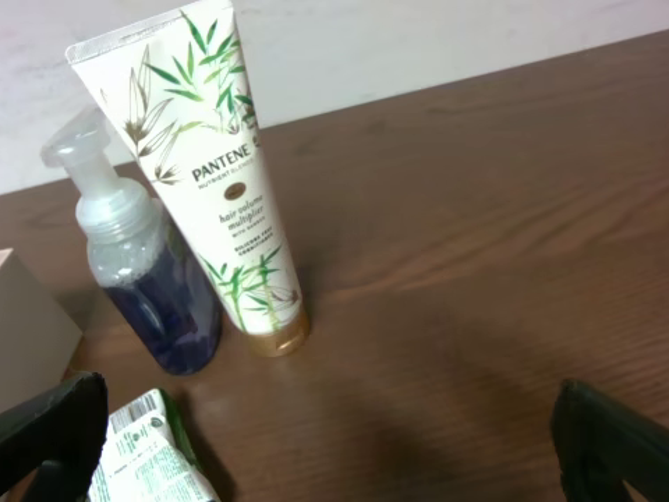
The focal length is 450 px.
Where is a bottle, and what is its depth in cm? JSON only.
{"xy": [144, 265], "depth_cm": 25.9}
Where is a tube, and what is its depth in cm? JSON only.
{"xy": [159, 70], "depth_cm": 19.8}
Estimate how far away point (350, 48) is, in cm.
54.8
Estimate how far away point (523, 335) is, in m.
0.279
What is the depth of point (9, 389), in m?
0.284
